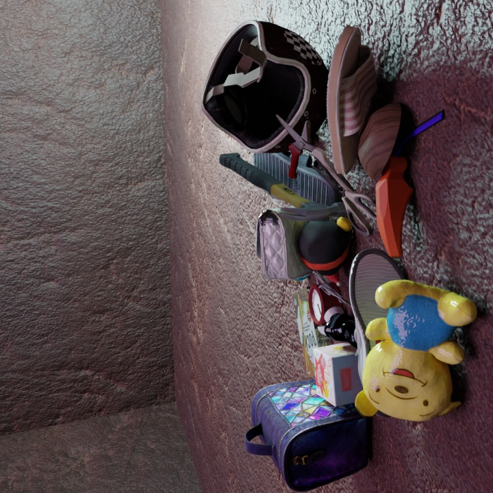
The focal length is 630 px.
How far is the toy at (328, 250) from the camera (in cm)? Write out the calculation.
Edge pixels: (337, 217), (337, 284)
Real span parallel to the image plane ≈ 12.4 cm
Apparent span = 284 - 217 = 67 px
Distance from the camera = focal length * real span / apparent span = 630 * 12.4 / 67 = 116.6 cm
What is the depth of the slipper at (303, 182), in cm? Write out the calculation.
Edge pixels: (260, 153), (335, 202)
Real span parallel to the image plane ≈ 18.2 cm
Apparent span = sqrt((335 - 260)^2 + (202 - 153)^2) = 90 px
Distance from the camera = focal length * real span / apparent span = 630 * 18.2 / 90 = 127.4 cm
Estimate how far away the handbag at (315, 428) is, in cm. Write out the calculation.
Edge pixels: (245, 435), (371, 435)
Real span parallel to the image plane ≈ 24.3 cm
Apparent span = 371 - 245 = 126 px
Distance from the camera = focal length * real span / apparent span = 630 * 24.3 / 126 = 121.5 cm
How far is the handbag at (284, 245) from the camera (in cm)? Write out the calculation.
Edge pixels: (277, 211), (277, 280)
Real span parallel to the image plane ≈ 13.5 cm
Apparent span = 280 - 211 = 69 px
Distance from the camera = focal length * real span / apparent span = 630 * 13.5 / 69 = 123.3 cm
